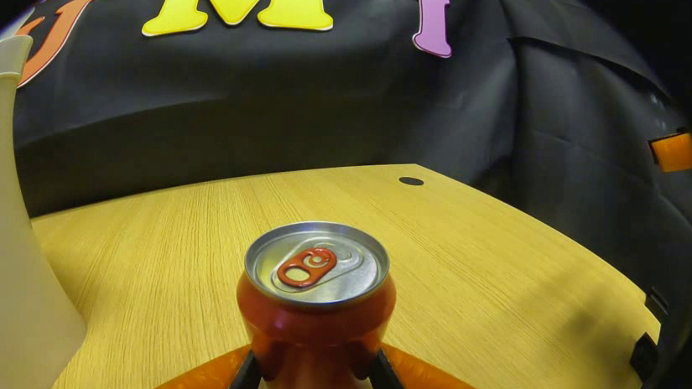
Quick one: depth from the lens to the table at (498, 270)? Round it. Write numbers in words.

Twenty-six centimetres.

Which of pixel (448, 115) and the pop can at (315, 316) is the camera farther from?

Pixel (448, 115).

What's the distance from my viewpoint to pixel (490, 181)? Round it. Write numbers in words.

Seventy-six centimetres.

